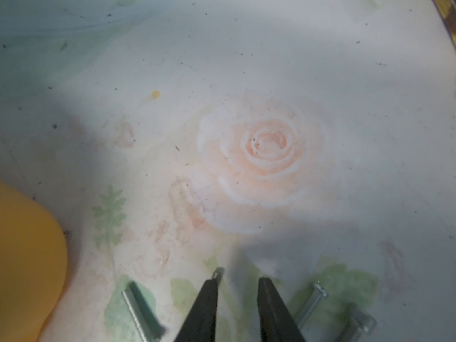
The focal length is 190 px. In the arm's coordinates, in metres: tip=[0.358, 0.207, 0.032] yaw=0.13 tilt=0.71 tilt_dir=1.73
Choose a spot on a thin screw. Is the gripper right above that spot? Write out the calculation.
Thin screw: at (132, 299)
Where the gripper would land: (235, 277)
Offset right in the picture ≈ -0.061 m
Offset up in the picture ≈ -0.012 m
Picture right, in the arm's axes = (cos(yaw), sin(yaw)) = (cos(0.13), sin(0.13)) = (0.992, 0.130)
Picture up, in the arm's axes = (-sin(yaw), cos(yaw)) = (-0.130, 0.992)
Move = offset right × picture right + offset up × picture up = -0.061 × (0.992, 0.130) + (-0.012) × (-0.130, 0.992) = (-0.059, -0.020) m
Goal = tip + move = (0.358, 0.207) + (-0.059, -0.020) = (0.299, 0.187) m
Length of the move = √((-0.059)² + (-0.020)²) = 0.062 m
Lined up (within 0.02 m)? 0.062 ≥ 0.02, so no
